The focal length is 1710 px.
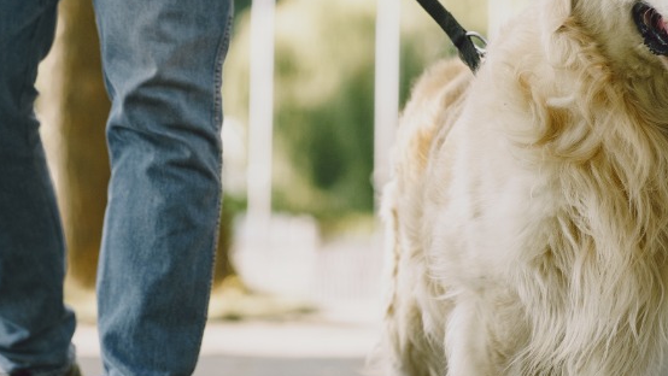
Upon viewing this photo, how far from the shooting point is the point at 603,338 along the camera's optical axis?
10.2 ft

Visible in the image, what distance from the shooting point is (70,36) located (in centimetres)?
1188

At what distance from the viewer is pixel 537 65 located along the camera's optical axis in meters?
3.31

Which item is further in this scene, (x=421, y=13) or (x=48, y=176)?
(x=421, y=13)

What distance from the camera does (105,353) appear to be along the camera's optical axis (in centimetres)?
322

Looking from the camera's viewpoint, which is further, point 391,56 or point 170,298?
point 391,56

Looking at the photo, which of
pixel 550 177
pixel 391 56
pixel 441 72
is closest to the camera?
pixel 550 177

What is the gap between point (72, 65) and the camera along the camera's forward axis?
39.0 ft

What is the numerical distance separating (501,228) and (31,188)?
99 cm

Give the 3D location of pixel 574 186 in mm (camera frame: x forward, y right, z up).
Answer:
(3126, 435, 3)

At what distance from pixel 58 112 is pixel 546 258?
9.01m

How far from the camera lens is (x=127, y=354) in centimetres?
318

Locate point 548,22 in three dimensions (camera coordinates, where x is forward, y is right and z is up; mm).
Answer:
(3362, 417, 324)

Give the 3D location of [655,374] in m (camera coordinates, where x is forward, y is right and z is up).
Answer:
(3.20, 0.59, -0.34)

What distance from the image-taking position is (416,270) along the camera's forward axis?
12.2ft

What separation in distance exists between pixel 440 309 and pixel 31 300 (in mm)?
849

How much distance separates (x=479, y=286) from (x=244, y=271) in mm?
24527

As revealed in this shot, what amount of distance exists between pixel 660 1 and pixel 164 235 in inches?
40.5

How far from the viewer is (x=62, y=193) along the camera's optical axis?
1187 cm

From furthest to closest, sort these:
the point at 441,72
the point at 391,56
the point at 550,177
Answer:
1. the point at 391,56
2. the point at 441,72
3. the point at 550,177

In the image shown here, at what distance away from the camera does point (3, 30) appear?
131 inches

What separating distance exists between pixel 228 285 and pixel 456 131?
10.3 metres

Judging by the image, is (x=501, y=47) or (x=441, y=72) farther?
(x=441, y=72)
